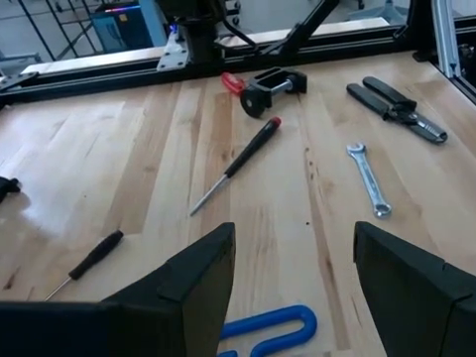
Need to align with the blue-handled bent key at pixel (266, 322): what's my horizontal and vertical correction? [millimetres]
Slide 13 millimeters to the left and 122 millimeters down.
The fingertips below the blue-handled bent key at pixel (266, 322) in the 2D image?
No.
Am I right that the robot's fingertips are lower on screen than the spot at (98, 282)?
No.
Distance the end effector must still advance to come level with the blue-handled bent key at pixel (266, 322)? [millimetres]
89 millimeters more.
